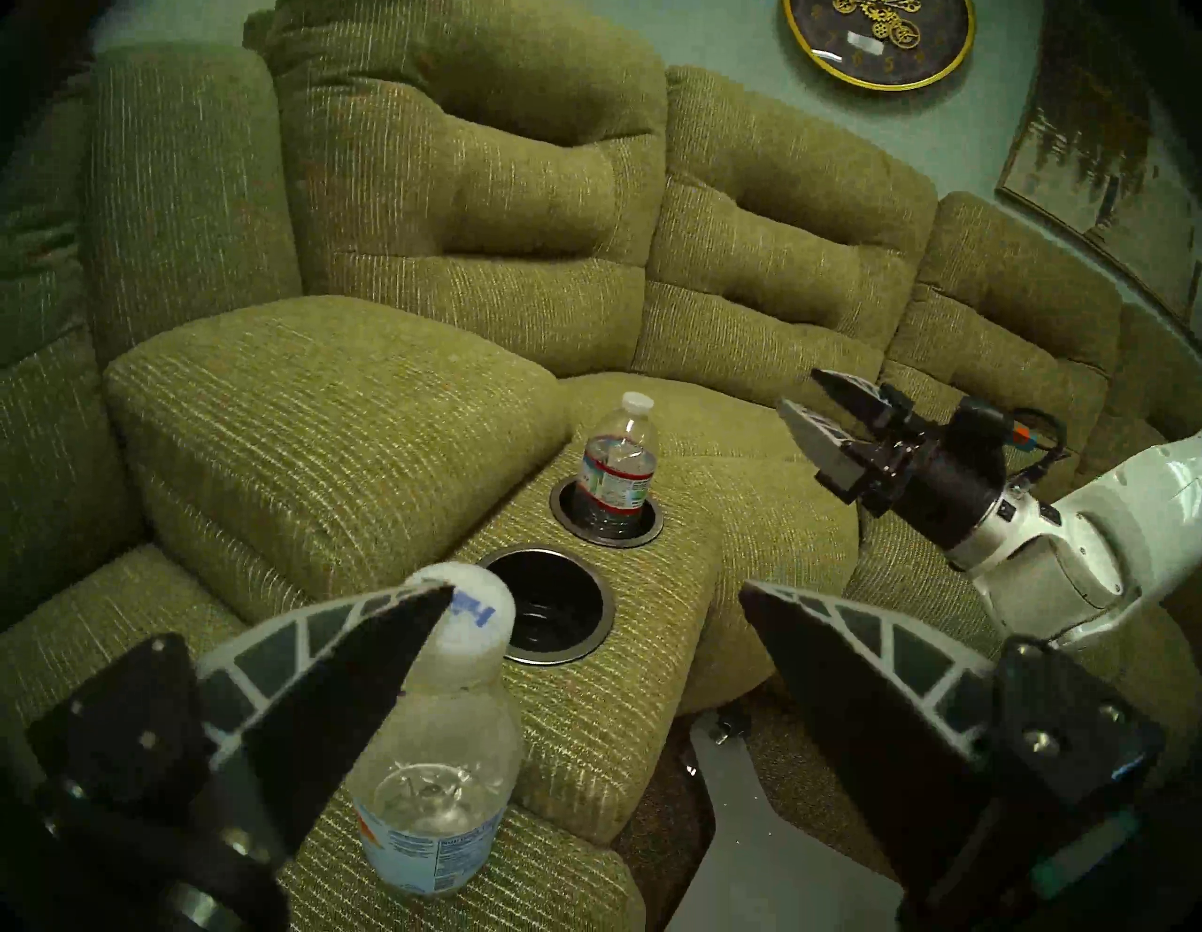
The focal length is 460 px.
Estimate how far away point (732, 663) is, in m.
0.625
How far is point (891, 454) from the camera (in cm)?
31.2
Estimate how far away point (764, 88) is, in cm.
125.1
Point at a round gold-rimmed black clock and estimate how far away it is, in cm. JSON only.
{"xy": [874, 43], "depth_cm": 103.1}
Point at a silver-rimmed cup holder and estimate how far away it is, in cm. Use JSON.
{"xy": [561, 594], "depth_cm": 36.1}
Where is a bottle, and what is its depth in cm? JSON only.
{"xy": [623, 445], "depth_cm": 37.9}
